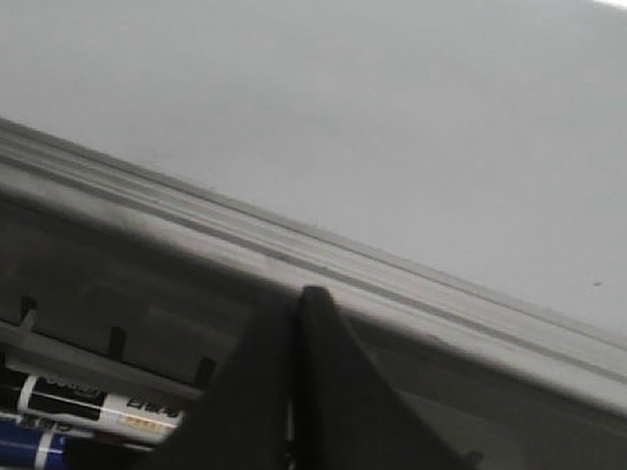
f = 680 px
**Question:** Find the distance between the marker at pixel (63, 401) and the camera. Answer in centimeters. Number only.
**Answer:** 28.0

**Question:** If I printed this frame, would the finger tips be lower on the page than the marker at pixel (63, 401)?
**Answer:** no

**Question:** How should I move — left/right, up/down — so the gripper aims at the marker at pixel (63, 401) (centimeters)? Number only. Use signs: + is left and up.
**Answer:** (9.6, -12.1)

